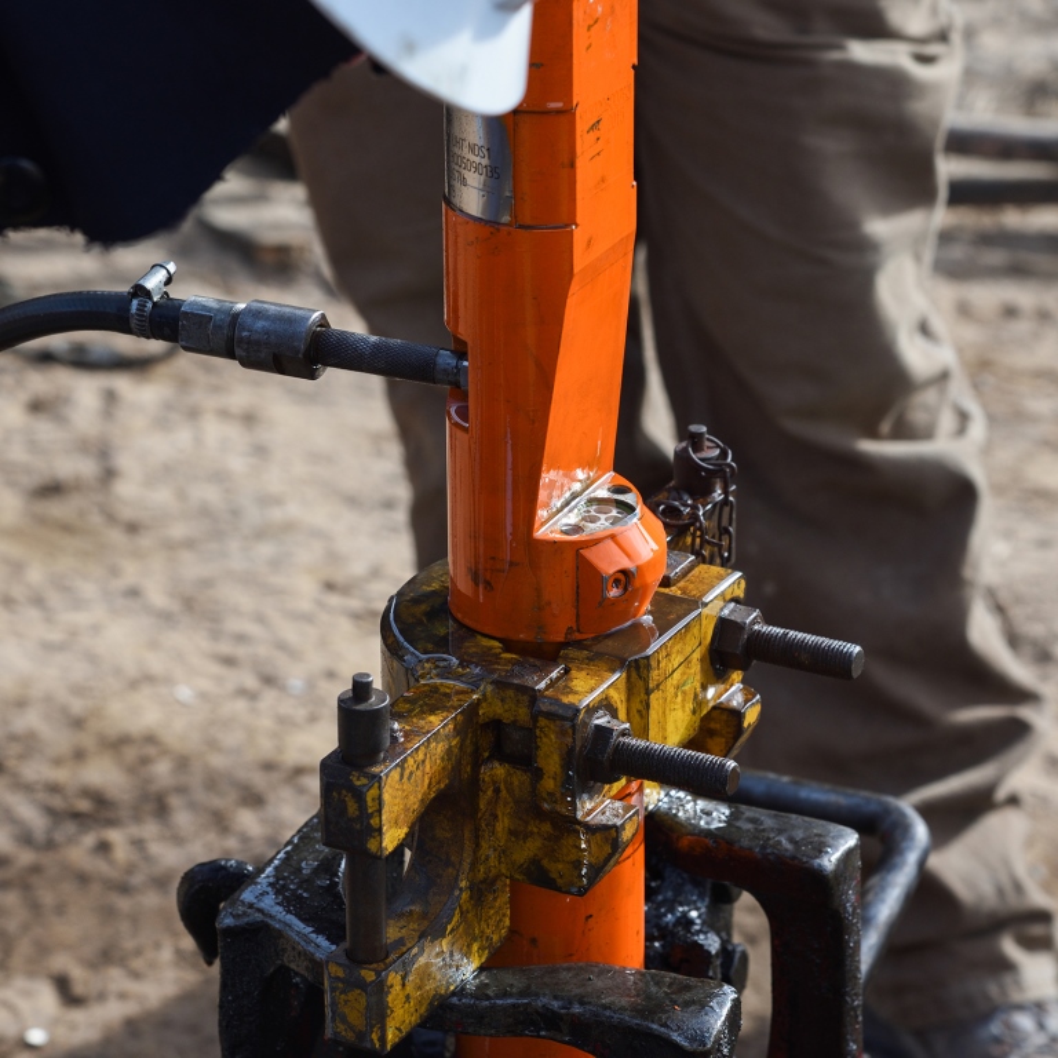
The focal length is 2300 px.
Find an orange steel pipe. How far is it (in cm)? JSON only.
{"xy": [572, 937], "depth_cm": 138.2}
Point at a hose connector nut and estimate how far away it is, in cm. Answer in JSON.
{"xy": [278, 339], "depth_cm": 126.9}
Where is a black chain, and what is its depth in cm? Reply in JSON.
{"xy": [703, 515], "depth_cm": 143.9}
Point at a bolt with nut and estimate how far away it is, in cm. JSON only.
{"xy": [653, 761], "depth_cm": 125.4}
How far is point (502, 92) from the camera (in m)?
1.063
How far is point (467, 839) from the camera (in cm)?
129.7
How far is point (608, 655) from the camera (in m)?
1.306
